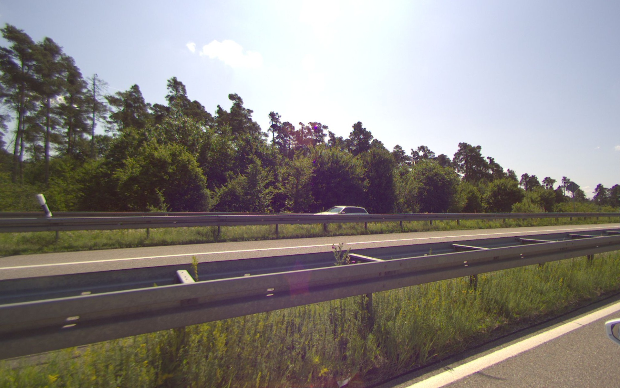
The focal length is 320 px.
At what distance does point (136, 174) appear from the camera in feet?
72.0

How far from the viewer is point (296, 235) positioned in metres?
10.6

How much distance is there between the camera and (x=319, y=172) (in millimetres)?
31938

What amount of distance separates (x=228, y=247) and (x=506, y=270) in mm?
6015

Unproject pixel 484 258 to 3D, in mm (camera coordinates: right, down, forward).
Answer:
(2295, 801, 4243)

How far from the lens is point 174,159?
23.0m

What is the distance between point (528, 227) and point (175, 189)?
71.1ft

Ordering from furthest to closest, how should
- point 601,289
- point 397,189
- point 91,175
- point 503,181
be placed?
point 503,181
point 397,189
point 91,175
point 601,289

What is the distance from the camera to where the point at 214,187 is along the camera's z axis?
2790 cm

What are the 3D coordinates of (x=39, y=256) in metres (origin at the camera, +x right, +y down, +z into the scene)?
(-5.52, 1.17, 6.44)

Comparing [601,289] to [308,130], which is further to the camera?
[308,130]

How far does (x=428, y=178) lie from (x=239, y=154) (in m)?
25.2

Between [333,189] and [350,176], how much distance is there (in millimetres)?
2388

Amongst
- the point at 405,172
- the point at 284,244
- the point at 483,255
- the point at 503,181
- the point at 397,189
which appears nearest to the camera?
the point at 483,255

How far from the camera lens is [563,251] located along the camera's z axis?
5.31 meters

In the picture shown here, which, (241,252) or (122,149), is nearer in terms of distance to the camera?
(241,252)

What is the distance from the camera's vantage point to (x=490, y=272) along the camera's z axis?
191 inches

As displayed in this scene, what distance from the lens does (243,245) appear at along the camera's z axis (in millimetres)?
8285

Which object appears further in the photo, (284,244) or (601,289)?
(284,244)

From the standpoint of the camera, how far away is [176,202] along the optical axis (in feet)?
73.3

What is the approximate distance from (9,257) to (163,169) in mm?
16538

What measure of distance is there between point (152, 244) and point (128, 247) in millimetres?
556

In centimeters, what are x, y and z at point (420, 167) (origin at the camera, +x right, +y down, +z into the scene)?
(1514, -388, 4459)
